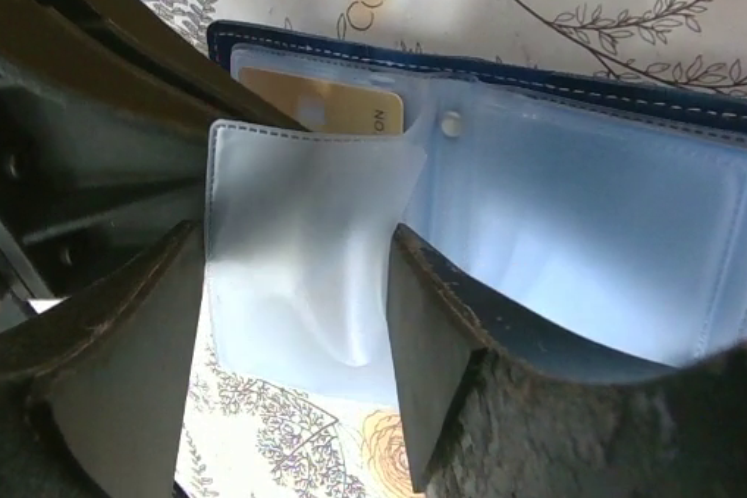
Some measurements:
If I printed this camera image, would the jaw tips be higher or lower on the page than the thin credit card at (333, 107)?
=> lower
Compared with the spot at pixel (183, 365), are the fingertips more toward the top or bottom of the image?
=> top
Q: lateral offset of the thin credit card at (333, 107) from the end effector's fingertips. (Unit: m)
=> 0.010 right
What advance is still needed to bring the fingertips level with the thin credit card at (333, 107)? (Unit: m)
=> 0.027
